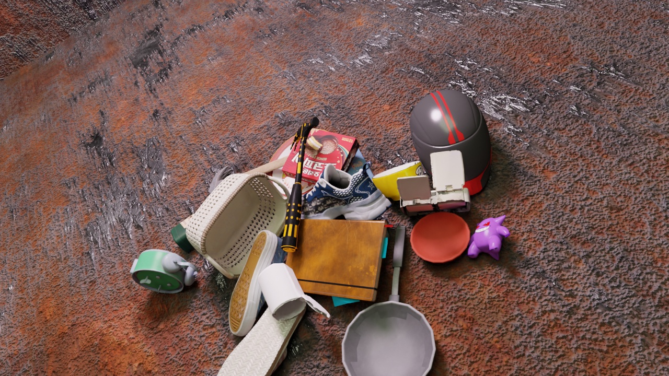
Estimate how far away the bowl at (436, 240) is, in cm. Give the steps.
Opposite edges: (410, 236), (470, 236)
Physical span ≈ 12.5 cm
Span in pixels = 470 - 410 = 60 px
Focal length ≈ 480 px
Depth = focal length · physical span / span in pixels = 480 · 12.5 / 60 = 100.0 cm
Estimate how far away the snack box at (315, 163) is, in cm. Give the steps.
Opposite edges: (290, 151), (347, 168)
Physical span ≈ 14.7 cm
Span in pixels = √((347 - 290)² + (168 - 151)²) = 59 px
Depth = focal length · physical span / span in pixels = 480 · 14.7 / 59 = 119.6 cm
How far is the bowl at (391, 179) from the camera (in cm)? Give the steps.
Opposite edges: (384, 195), (419, 161)
Physical span ≈ 11.2 cm
Span in pixels = √((419 - 384)² + (195 - 161)²) = 49 px
Depth = focal length · physical span / span in pixels = 480 · 11.2 / 49 = 109.7 cm
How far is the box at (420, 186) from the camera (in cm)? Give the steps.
Opposite edges: (397, 189), (468, 189)
Physical span ≈ 14.7 cm
Span in pixels = 468 - 397 = 71 px
Depth = focal length · physical span / span in pixels = 480 · 14.7 / 71 = 99.4 cm
